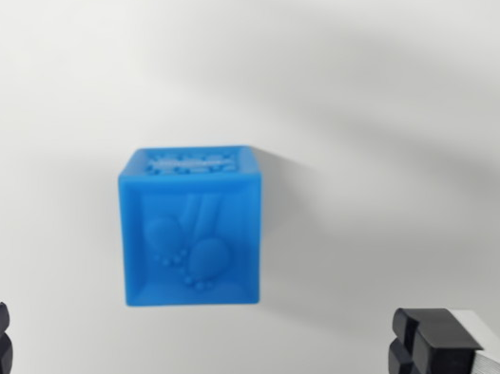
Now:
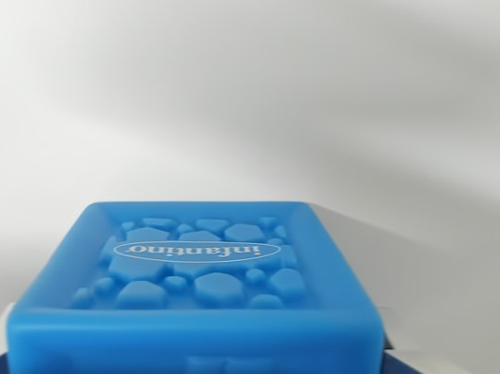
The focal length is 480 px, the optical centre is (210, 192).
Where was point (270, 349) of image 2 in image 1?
[220, 192]
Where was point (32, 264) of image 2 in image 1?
[107, 181]
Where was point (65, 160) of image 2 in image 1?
[124, 126]
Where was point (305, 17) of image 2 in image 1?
[242, 53]
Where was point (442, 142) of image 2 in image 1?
[314, 114]
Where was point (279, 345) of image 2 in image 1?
[224, 191]
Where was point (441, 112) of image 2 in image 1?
[312, 98]
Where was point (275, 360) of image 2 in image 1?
[222, 197]
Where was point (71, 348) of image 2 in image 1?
[141, 192]
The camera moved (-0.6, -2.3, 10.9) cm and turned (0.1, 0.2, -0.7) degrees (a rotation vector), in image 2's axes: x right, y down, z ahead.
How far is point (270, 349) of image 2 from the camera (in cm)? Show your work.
Same point in image 1: (220, 192)
Lens distortion: small
Without the rotation = (220, 192) rotated by (-0.1, -0.2, 0.7) degrees = (218, 193)
Disparity in y = 193 - 349 = -156 px
Pixels from centre = 193 - 192 = 1 px
Depth = (focal length * move down - pixels from centre * move ahead) / disparity = (480 * (-2.3) - 1 * 10.9) / (-156) = (-1104 - 10.9) / (-156) = -1114.9 / (-156) = 7.1 cm
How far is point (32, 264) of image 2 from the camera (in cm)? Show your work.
Same point in image 1: (107, 181)
Lens distortion: small
Without the rotation = (107, 181) rotated by (-0.1, -0.2, 0.7) degrees = (105, 181)
Disparity in y = 181 - 264 = -83 px
Pixels from centre = 181 - 192 = -11 px
Depth = (focal length * move down - pixels from centre * move ahead) / disparity = (480 * (-2.3) - (-11) * 10.9) / (-83) = (-1104 - (-119.9)) / (-83) = -984.1 / (-83) = 11.9 cm
